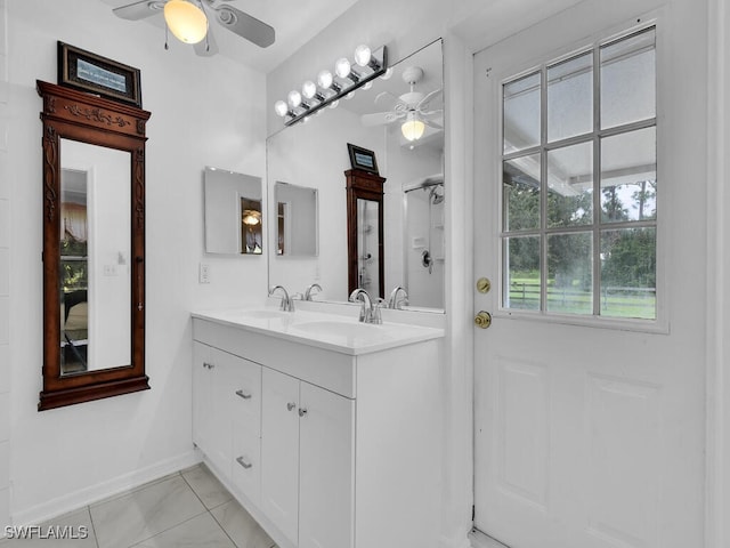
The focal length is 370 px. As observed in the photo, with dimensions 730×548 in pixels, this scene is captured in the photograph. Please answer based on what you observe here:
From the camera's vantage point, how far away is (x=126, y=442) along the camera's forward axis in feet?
6.30

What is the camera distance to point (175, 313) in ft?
6.84

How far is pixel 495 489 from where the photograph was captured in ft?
4.89

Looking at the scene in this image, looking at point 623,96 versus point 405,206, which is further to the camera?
point 405,206

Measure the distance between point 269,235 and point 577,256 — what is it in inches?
70.0

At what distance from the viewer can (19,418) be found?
1.63 m

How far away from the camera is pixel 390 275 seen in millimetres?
1767

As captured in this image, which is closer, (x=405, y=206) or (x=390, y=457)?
(x=390, y=457)

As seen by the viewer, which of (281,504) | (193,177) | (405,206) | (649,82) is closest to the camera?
(649,82)

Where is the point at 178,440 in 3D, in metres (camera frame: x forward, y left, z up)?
(2.09, 1.05, -0.93)

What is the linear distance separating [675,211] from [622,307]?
321 mm

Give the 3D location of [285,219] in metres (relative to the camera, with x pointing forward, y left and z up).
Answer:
(2.35, 0.50, 0.34)

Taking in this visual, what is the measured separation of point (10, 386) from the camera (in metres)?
1.60

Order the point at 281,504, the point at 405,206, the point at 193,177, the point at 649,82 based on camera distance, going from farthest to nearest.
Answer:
the point at 193,177, the point at 405,206, the point at 281,504, the point at 649,82

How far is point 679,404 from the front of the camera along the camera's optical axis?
109 cm

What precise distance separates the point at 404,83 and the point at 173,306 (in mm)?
1661

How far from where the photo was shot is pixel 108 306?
1.85 metres

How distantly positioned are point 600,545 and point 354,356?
1037mm

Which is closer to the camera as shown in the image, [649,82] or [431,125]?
[649,82]

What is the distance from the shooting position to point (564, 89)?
133cm

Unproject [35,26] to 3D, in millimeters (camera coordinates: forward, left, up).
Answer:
(1669, 1472, 1105)

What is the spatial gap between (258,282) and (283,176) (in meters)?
0.70

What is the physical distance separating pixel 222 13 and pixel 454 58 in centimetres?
91
